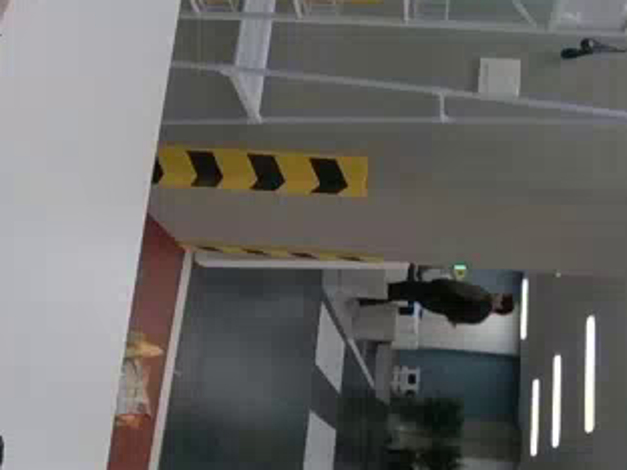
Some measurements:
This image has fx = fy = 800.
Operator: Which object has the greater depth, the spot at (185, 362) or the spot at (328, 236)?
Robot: The spot at (185, 362) is more distant.
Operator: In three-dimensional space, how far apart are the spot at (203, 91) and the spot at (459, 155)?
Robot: It's about 0.79 m.
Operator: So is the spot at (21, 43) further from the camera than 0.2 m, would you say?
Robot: yes
